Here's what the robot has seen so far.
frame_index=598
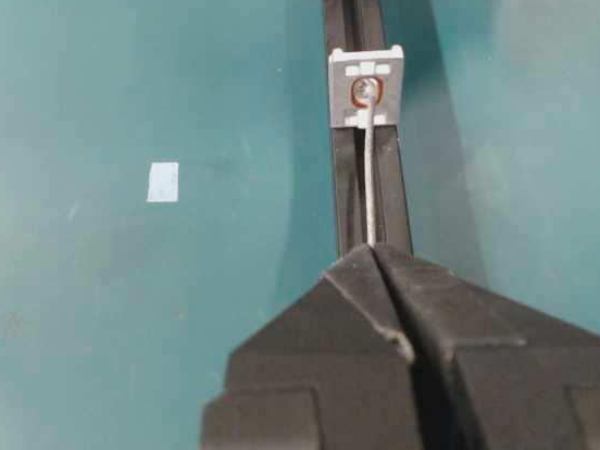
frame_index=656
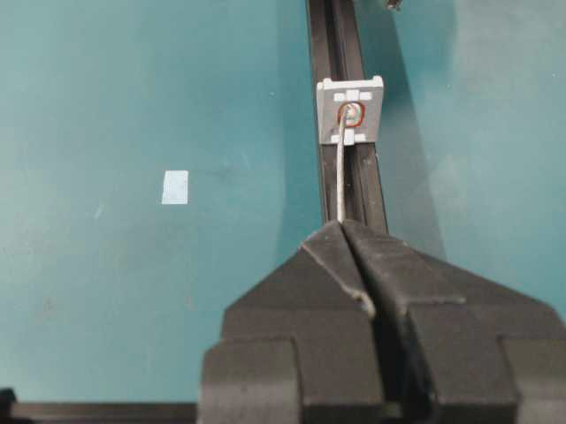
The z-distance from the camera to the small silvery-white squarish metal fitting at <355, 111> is 189 mm.
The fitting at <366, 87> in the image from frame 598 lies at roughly 197 mm from the camera.
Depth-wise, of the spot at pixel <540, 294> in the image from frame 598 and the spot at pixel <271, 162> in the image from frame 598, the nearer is the spot at pixel <540, 294> in the image from frame 598.
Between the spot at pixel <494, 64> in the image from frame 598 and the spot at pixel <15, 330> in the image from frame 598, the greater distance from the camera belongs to the spot at pixel <494, 64> in the image from frame 598.
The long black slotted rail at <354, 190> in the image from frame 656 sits 196 mm from the camera.
